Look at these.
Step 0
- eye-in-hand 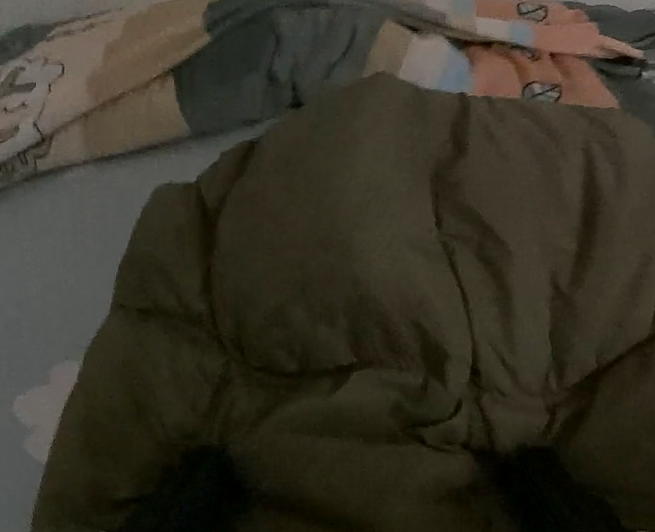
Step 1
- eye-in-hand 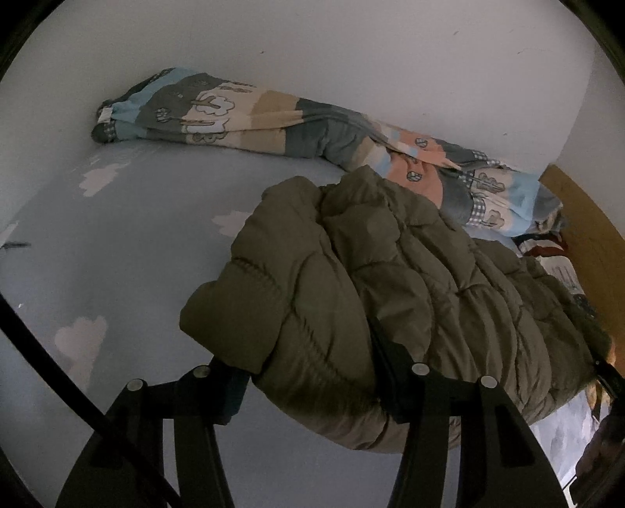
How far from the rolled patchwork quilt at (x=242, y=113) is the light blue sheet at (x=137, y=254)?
0.45 metres
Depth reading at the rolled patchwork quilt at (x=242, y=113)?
0.52 metres
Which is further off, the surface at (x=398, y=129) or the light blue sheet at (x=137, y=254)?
the surface at (x=398, y=129)
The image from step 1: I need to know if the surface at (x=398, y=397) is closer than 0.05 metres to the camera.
no
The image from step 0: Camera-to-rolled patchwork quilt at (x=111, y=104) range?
0.37 metres
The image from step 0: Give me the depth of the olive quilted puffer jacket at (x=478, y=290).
0.09 metres
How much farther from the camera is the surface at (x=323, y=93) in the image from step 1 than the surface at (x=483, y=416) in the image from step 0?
0.74 metres
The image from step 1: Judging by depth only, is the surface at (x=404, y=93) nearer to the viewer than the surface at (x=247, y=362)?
no
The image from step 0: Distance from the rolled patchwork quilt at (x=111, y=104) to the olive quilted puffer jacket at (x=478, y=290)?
0.41 metres
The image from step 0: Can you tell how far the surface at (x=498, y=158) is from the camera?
0.10 metres
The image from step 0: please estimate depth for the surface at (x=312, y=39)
0.36 metres
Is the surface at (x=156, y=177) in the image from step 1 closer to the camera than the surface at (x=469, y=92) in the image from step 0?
no
